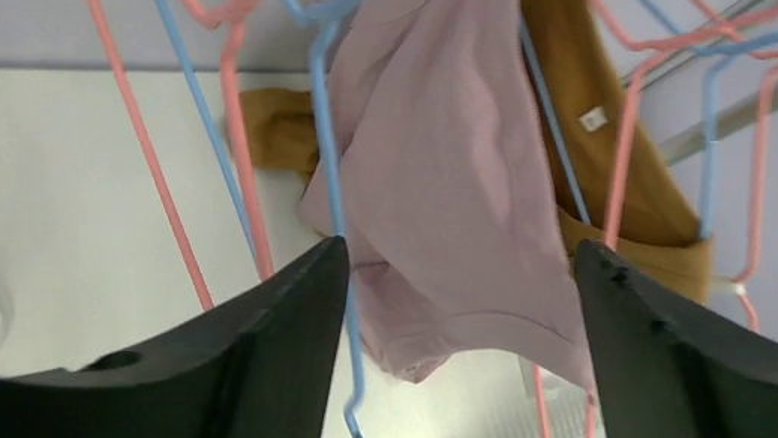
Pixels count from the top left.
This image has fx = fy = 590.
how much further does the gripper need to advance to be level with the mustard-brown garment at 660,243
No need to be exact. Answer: 12 cm
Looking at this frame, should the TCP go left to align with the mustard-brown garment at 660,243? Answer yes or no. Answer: no
